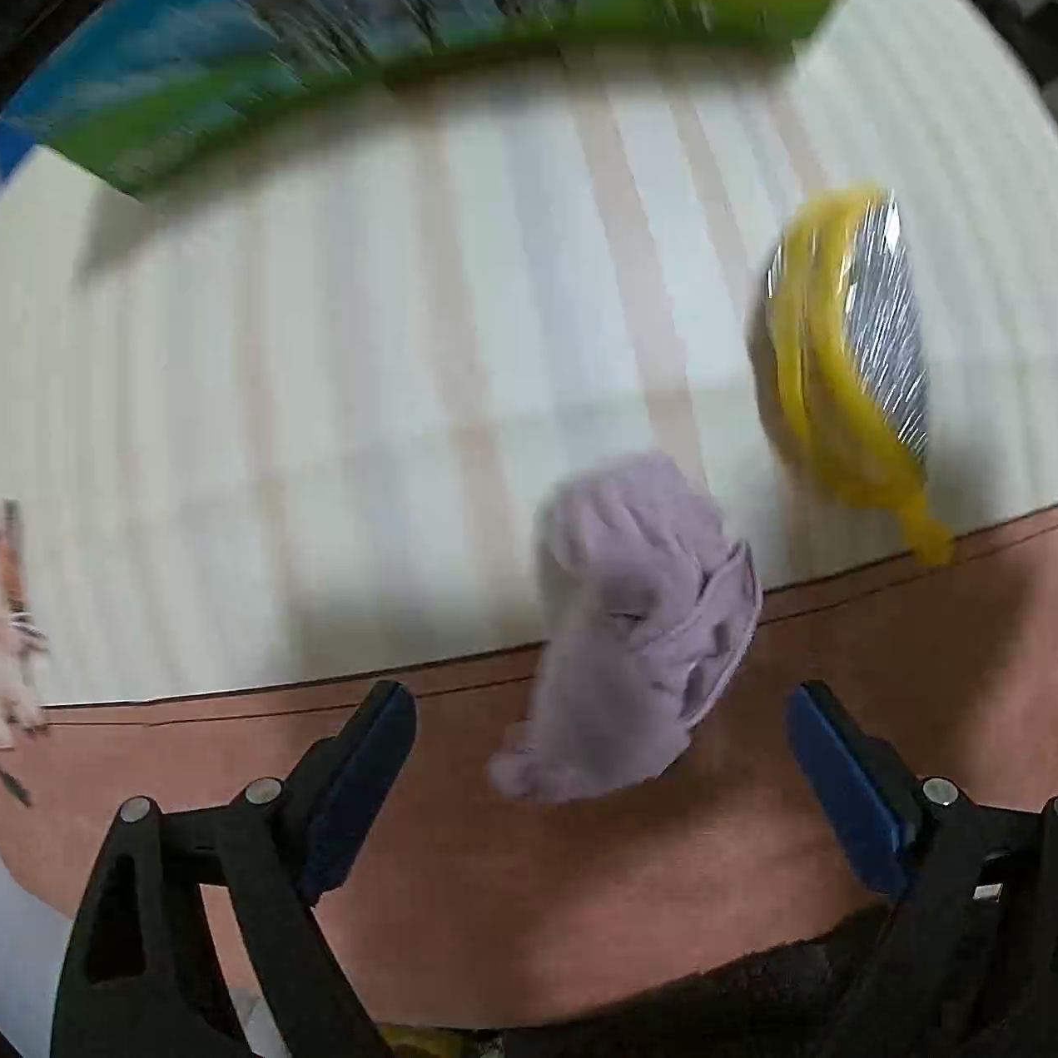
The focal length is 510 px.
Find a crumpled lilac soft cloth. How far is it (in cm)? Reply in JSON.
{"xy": [638, 626], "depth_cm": 12.0}
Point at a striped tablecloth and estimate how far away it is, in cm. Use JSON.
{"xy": [346, 351], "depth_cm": 13.6}
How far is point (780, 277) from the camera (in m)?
0.139
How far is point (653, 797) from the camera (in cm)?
15.7
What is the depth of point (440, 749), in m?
0.150
